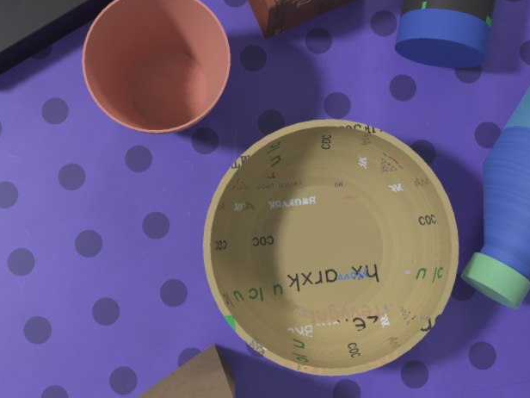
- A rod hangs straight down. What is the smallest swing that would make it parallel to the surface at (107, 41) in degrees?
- 11°
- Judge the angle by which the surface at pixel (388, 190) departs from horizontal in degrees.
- 48°
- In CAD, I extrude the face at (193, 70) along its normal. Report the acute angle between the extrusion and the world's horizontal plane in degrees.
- 90°
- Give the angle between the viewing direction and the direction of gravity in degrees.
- 5°
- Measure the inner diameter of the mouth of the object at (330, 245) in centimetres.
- 11.2 cm
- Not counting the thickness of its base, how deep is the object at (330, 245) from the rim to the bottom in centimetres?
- 4.2 cm
